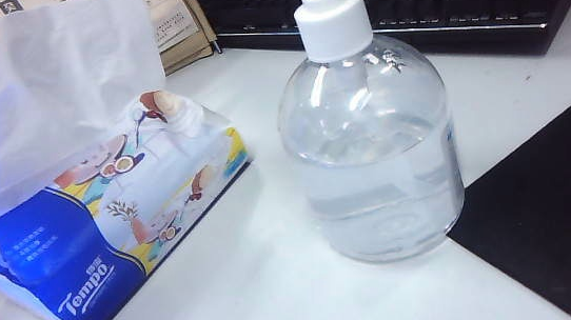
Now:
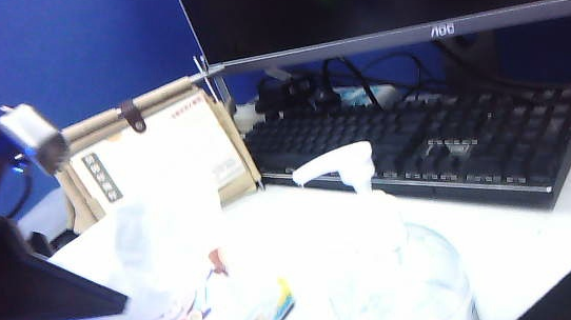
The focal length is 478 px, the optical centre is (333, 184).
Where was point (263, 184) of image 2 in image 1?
[220, 47]
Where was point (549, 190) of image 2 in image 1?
[544, 26]
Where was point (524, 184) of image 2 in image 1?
[515, 21]
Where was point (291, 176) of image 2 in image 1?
[250, 34]
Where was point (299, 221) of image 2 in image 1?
[259, 82]
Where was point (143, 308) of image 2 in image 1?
[59, 150]
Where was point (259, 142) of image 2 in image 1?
out of view
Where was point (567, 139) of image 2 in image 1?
out of view
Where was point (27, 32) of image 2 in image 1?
out of view
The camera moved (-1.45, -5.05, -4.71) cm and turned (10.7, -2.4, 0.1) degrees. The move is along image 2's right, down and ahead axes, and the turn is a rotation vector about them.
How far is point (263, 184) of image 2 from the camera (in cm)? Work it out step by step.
In image 1: (220, 47)
Lens distortion: small
Corrected for the turn = (220, 47) rotated by (-10.7, 2.4, -0.1) degrees = (244, 141)
Parallax in y = 141 - 184 = -43 px
Pixels from centre = 141 - 184 = -43 px
Depth = (focal length * move down - pixels from centre * move ahead) / parallax = (478 * (-5.05) - (-43) * (-4.71)) / (-43) = (-2413.9 - 202.53) / (-43) = -2616.43 / (-43) = 60.8 cm
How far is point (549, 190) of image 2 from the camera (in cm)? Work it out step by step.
In image 1: (544, 26)
Lens distortion: small
Corrected for the turn = (544, 26) rotated by (-10.7, 2.4, -0.1) degrees = (559, 118)
Parallax in y = 118 - 190 = -72 px
Pixels from centre = 118 - 184 = -66 px
Depth = (focal length * move down - pixels from centre * move ahead) / parallax = (478 * (-5.05) - (-66) * (-4.71)) / (-72) = (-2413.9 - 310.86) / (-72) = -2724.76 / (-72) = 37.8 cm
